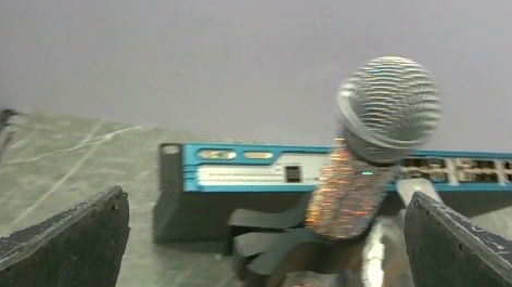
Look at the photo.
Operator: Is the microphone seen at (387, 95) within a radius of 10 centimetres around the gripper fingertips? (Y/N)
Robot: N.
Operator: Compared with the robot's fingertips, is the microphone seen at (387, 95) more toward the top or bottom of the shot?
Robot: Top.
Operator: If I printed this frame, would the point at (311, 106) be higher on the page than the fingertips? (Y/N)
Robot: Y.
